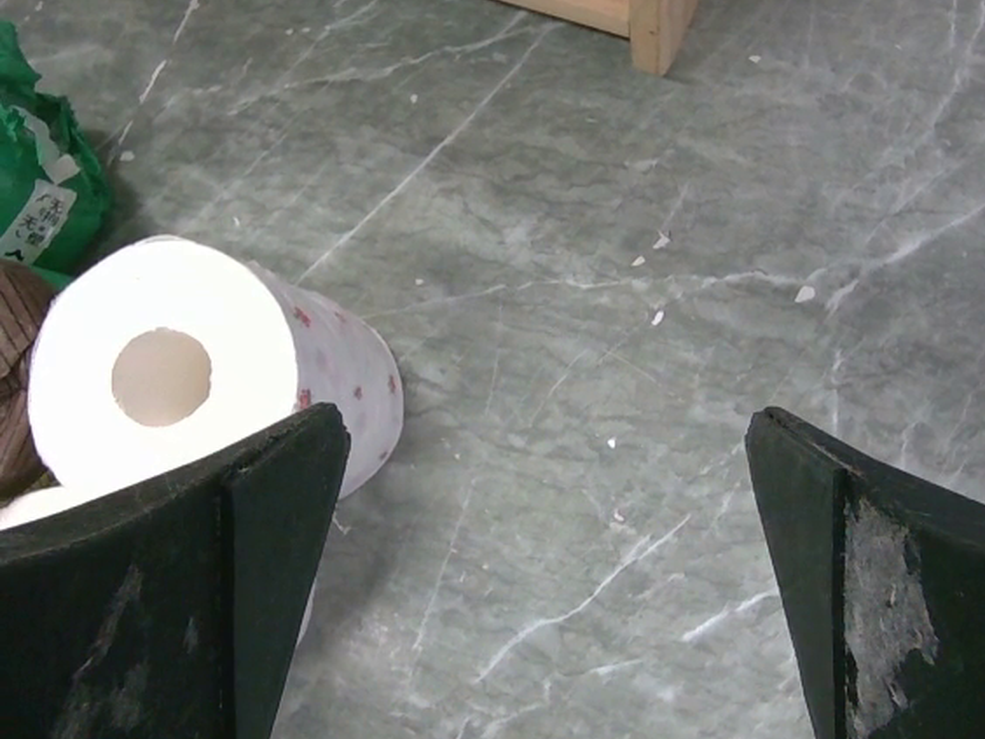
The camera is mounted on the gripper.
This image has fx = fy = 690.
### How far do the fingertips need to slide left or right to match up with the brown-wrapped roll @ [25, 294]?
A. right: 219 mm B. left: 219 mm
B.

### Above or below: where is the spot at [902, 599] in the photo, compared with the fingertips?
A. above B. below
B.

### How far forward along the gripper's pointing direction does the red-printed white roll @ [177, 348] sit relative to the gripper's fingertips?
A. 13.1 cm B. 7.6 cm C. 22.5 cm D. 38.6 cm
B.

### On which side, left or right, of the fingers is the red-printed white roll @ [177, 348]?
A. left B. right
A.

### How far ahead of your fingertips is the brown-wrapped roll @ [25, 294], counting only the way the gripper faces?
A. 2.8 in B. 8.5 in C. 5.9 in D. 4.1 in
D.

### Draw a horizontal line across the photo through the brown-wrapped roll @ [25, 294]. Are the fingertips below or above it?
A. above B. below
B.

